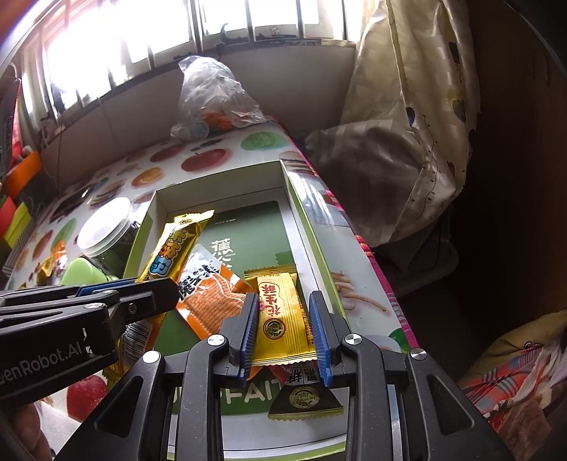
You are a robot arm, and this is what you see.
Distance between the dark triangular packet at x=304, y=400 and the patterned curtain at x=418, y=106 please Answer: 51.9 centimeters
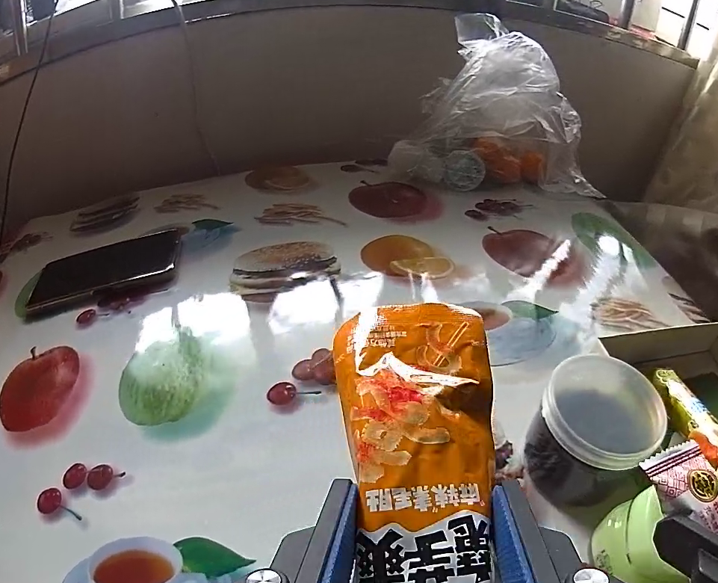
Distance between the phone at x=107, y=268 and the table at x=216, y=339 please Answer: 15.9 centimeters
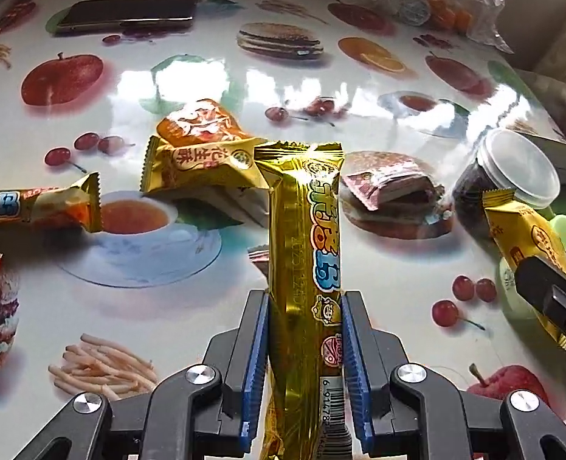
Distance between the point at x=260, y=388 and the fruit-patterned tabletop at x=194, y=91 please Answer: 26.6 centimeters
